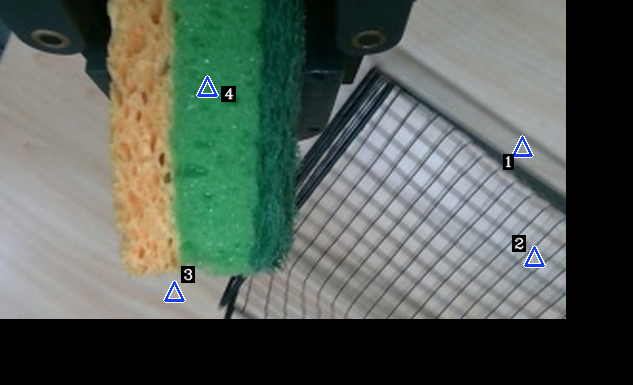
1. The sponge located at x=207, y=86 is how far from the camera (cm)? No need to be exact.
6
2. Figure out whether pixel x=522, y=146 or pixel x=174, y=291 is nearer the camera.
pixel x=522, y=146
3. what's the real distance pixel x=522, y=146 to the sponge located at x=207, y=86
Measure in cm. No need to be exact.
25
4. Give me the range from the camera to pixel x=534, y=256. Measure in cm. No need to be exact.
27
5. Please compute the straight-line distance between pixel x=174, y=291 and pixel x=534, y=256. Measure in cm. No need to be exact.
25
